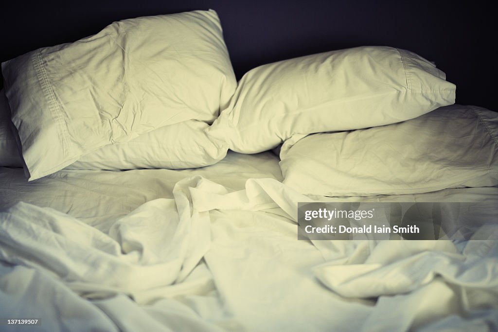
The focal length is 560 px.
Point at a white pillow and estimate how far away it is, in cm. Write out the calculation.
Location: (329, 96)
Endpoints: (207, 130), (444, 76)
Size in the image = √((444 − 207)² + (130 − 76)²) = 243 px
True size ≈ 66.0 cm
Depth = focal length × true size / size in the image = 560 × 66.0 / 243 = 152.1 cm
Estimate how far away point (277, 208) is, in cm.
140.3
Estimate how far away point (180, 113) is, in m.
1.545
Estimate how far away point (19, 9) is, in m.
1.821
